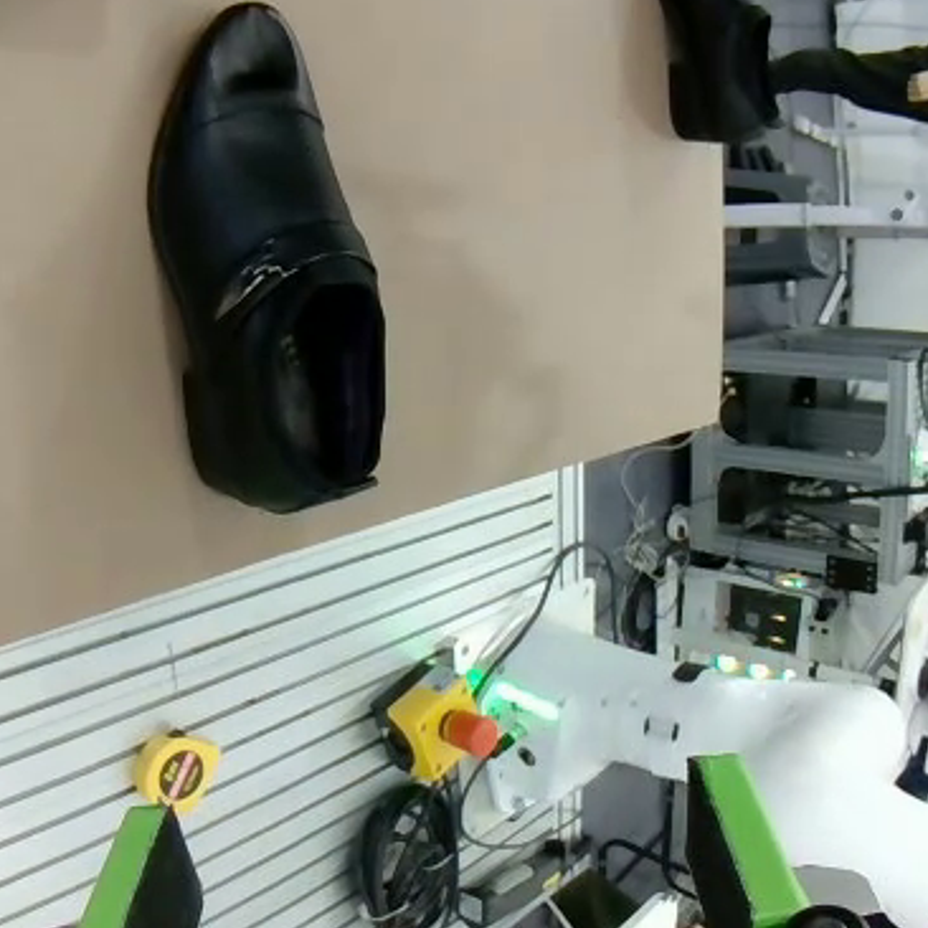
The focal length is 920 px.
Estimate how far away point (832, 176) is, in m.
3.615
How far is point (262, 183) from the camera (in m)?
0.431
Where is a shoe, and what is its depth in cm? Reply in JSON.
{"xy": [259, 247], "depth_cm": 42.1}
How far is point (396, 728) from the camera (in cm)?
84.7
